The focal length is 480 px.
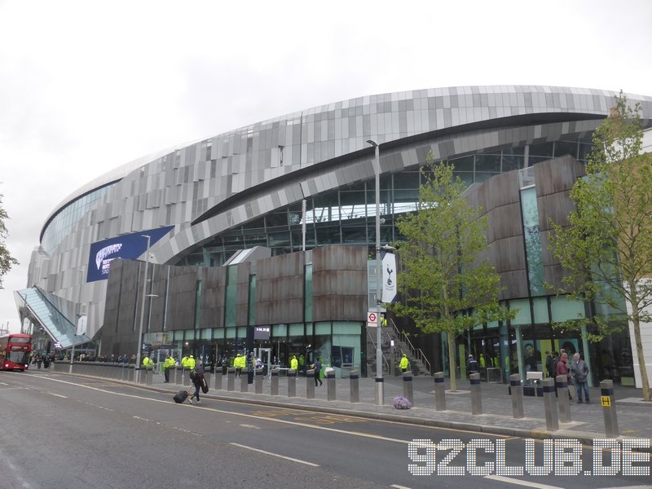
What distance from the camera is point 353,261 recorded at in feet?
114

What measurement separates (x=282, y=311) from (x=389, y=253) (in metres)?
19.4

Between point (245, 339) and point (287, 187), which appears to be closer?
point (245, 339)

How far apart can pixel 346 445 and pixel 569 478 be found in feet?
13.8

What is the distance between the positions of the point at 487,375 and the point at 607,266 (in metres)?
10.4

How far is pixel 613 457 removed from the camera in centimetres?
877

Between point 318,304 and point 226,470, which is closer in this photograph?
point 226,470

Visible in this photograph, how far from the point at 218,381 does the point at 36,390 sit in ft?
29.6

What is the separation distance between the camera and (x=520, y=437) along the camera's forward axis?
1118cm

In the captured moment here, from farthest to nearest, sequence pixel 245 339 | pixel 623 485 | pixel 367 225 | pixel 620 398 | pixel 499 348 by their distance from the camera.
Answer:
pixel 367 225, pixel 245 339, pixel 499 348, pixel 620 398, pixel 623 485

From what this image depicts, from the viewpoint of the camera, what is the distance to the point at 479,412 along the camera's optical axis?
14.1m

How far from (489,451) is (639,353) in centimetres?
1013

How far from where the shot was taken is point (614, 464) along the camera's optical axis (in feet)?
26.9

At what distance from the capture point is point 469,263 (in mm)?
25891

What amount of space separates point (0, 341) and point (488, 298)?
48.5m

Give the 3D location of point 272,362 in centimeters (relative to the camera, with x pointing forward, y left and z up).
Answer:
(3803, 426, -939)

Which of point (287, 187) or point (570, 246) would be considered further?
point (287, 187)

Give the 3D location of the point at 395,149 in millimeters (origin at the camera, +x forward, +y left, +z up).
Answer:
(51812, -7572, 10318)

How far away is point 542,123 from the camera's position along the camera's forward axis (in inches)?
1943

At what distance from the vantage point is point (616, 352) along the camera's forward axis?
21266 mm

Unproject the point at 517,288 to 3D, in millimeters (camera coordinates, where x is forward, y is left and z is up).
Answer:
(24234, -9714, -2258)

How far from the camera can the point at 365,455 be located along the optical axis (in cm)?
867

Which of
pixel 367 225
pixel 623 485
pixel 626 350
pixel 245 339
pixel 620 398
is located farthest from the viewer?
pixel 367 225
